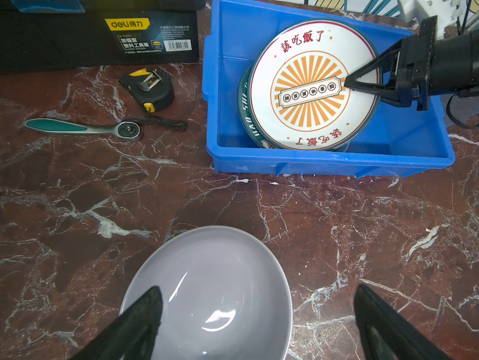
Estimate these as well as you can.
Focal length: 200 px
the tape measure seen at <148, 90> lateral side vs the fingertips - left
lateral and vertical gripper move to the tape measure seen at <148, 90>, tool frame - 16.5 cm left, 6.3 cm up
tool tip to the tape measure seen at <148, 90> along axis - 27.4 cm
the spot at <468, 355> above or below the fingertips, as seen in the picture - below
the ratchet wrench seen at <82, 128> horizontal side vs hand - left
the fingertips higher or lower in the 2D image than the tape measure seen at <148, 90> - lower
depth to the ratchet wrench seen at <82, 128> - 29.9 cm
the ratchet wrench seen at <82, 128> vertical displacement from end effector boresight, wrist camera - 1.7 cm up
